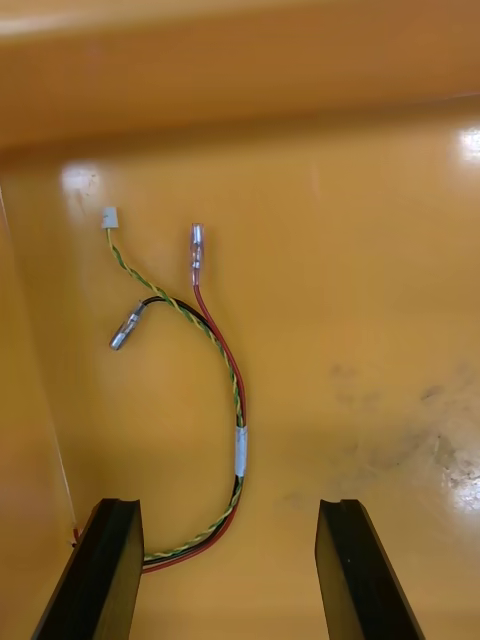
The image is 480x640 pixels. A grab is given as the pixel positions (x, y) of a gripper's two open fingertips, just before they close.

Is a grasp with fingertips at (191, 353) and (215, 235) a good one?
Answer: No

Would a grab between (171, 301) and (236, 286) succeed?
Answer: Yes

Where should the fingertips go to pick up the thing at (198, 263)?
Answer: [[168, 296], [236, 284]]

